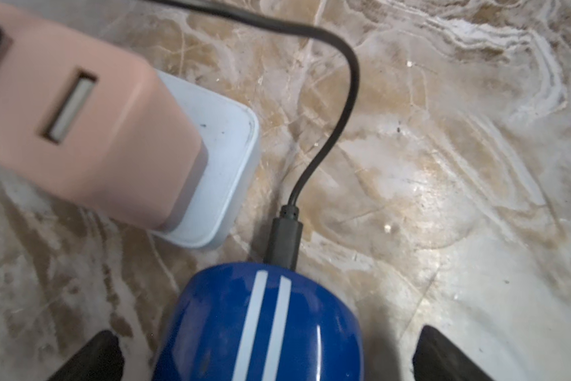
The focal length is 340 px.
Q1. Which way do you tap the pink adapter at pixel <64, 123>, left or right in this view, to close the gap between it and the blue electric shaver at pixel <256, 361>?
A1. right

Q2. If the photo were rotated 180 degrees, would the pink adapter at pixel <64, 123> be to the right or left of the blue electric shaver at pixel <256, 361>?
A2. right

